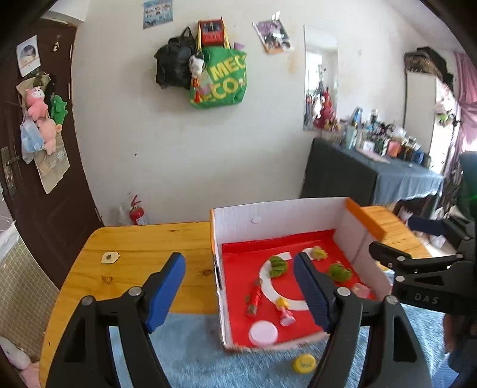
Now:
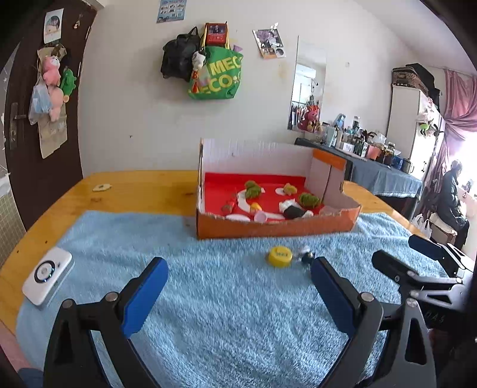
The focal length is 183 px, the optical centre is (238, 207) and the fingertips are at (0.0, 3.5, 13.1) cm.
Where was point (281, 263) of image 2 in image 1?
[305, 372]
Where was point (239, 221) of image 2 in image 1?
[265, 344]
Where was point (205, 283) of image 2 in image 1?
out of view
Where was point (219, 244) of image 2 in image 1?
[246, 358]
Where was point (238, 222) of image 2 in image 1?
[265, 345]
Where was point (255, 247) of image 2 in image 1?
[281, 356]
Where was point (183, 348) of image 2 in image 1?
out of view
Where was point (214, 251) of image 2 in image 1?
[242, 364]
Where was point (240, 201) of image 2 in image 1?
[264, 284]
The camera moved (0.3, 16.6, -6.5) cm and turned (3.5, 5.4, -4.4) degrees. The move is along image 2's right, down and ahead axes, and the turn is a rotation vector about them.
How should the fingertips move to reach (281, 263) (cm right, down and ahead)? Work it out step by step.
Match in image 1: (305, 372)
Lens distortion: too large to triangulate
Depth by eye ≈ 21.3 cm
Right of the camera ≈ 5.2 cm
Down from the camera ≈ 7.0 cm
From the fingertips = (right, down, depth) − fingertips = (5.2, 7.0, 21.3) − (0.0, 3.5, 13.1) = (5.2, 3.5, 8.2) cm
If I closed now, would that point be between the fingertips? no
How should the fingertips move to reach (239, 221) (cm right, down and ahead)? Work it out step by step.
Match in image 1: (265, 344)
Lens distortion: too large to triangulate
Depth by eye ≈ 22.4 cm
Right of the camera = (x − centre x) × depth ÷ focal length = (239 − 238) × 22.4 ÷ 183 = 0.1 cm
Down from the camera = (y − centre y) × depth ÷ focal length = (221 − 207) × 22.4 ÷ 183 = 1.7 cm
From the fingertips = (right, down, depth) − fingertips = (0.1, 1.7, 22.4) − (0.0, 3.5, 13.1) = (0.1, -1.8, 9.3) cm
If I closed now, would that point be between the fingertips? no
